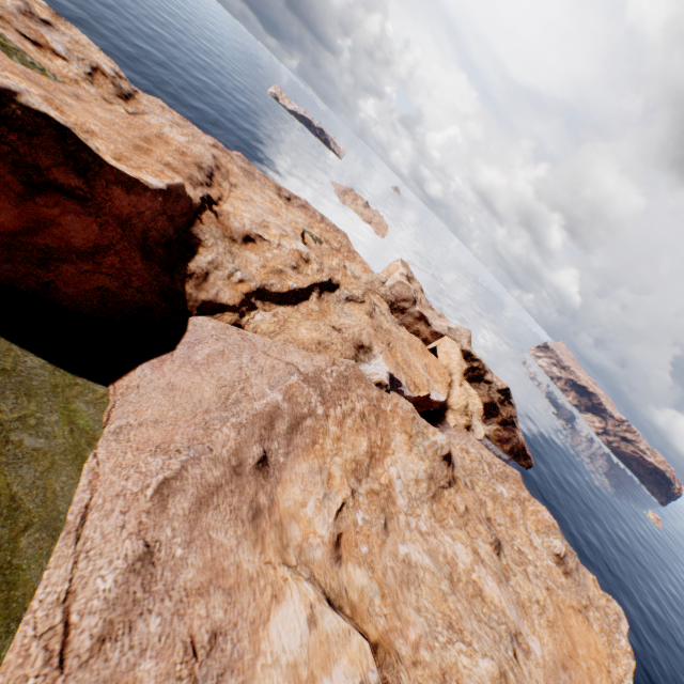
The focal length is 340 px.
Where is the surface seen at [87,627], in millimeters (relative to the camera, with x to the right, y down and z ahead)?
(-7401, 8301, 9930)

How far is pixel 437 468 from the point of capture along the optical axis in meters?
29.9

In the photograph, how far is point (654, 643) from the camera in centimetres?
6378

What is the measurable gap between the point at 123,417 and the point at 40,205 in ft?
33.8

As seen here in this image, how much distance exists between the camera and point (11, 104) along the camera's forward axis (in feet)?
42.9

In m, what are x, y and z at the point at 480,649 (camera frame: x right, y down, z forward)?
(7.56, 16.78, 18.67)

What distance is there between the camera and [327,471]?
70.3ft

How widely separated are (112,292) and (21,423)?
31.2 ft

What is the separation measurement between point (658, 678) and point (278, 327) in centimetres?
8497

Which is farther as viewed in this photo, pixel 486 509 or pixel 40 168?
pixel 486 509

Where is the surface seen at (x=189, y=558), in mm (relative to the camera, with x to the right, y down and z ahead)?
(-5737, 8152, 12883)

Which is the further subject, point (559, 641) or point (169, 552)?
point (559, 641)

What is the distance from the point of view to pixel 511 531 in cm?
3391

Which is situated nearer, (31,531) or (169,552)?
(31,531)

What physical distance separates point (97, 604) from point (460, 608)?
19.7m

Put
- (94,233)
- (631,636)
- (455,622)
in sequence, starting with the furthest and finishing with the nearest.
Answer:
(631,636), (455,622), (94,233)

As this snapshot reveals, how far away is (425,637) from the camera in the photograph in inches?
707

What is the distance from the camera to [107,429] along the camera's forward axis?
15.8 meters

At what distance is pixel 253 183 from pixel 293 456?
38755 millimetres

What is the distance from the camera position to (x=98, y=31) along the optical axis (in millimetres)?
70312

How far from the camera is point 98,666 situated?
965 cm

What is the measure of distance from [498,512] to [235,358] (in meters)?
30.7

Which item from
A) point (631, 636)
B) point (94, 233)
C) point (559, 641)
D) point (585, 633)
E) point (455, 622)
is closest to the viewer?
point (94, 233)
